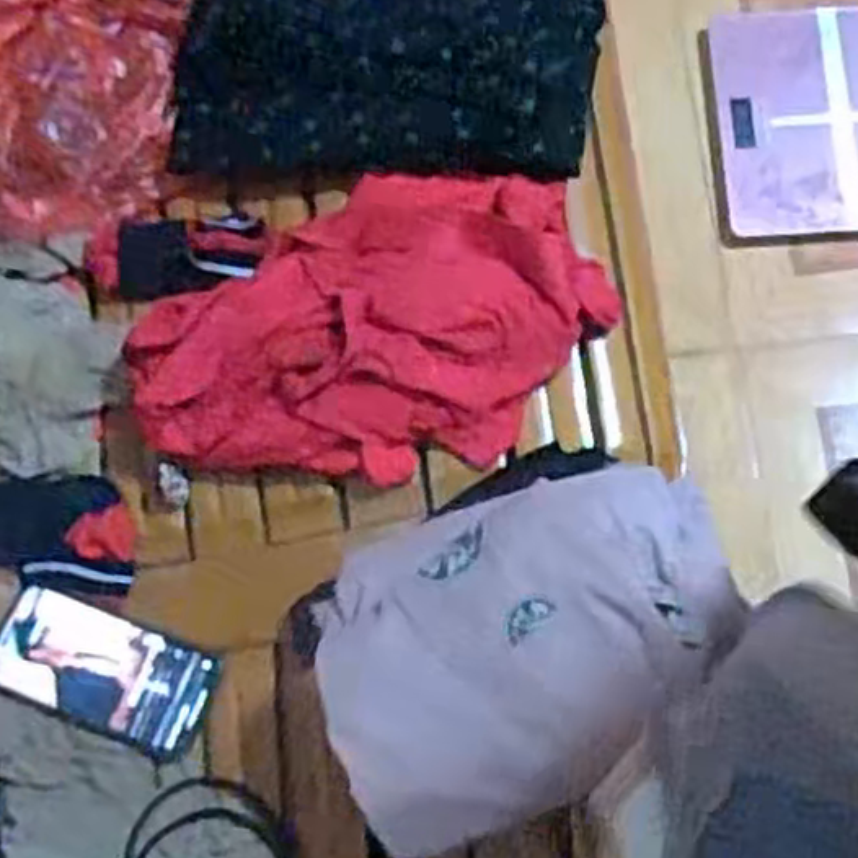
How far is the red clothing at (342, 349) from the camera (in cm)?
78.8
